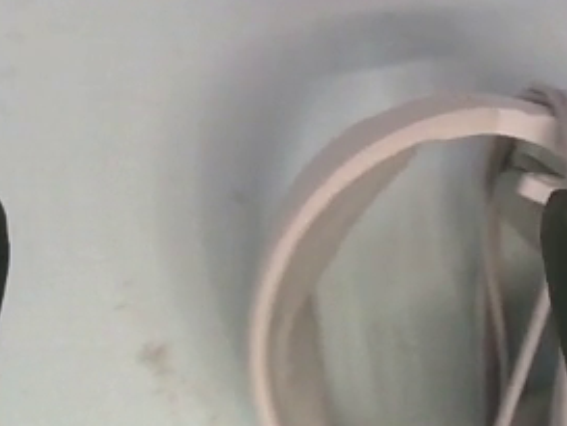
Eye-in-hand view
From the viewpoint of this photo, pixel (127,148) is 35.8 cm away.
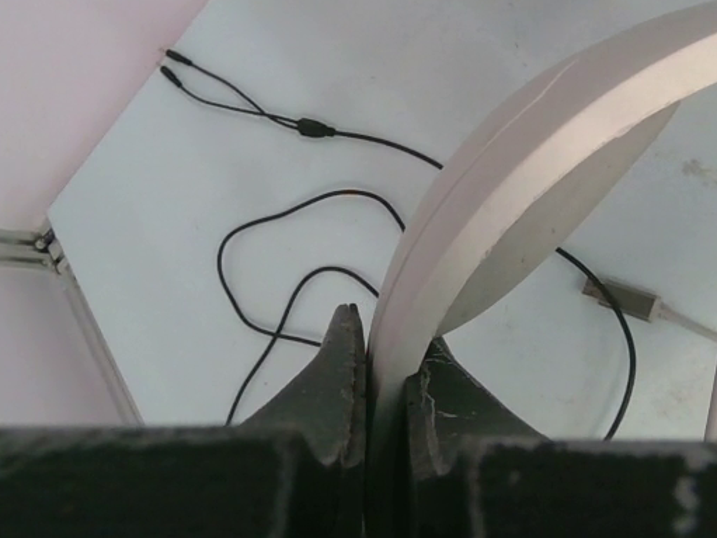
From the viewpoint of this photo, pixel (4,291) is 68.6 cm away.
